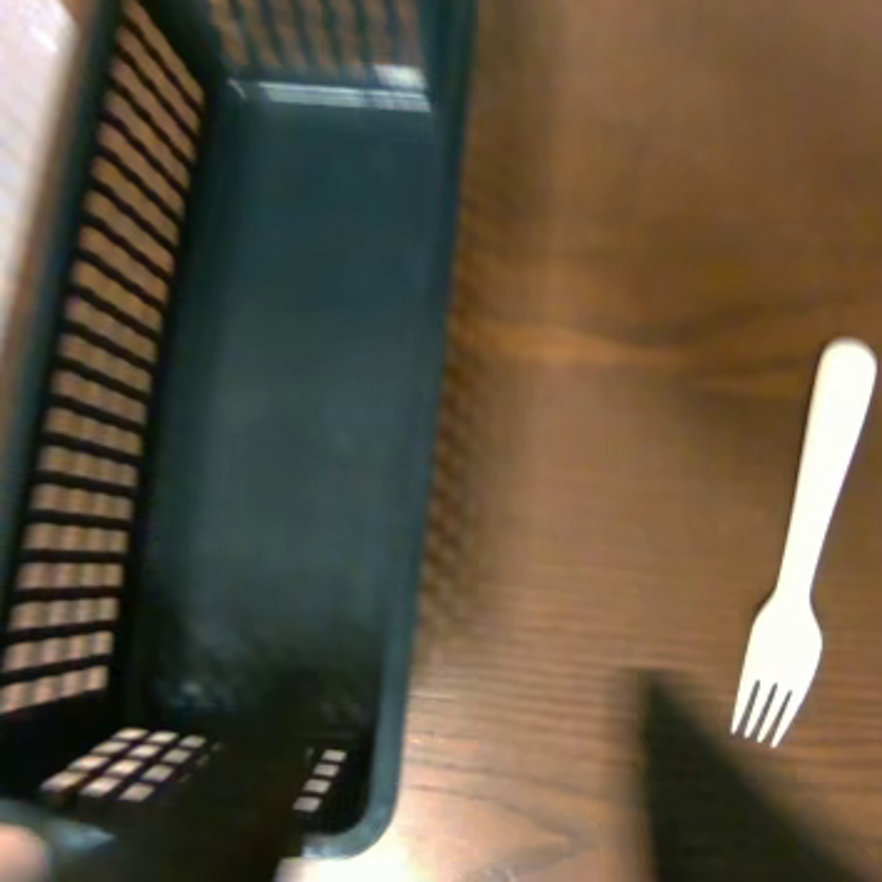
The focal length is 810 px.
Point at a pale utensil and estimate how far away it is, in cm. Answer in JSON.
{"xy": [786, 634], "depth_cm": 30.5}
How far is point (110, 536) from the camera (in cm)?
30.4
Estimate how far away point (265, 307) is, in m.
0.33
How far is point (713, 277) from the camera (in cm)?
33.0
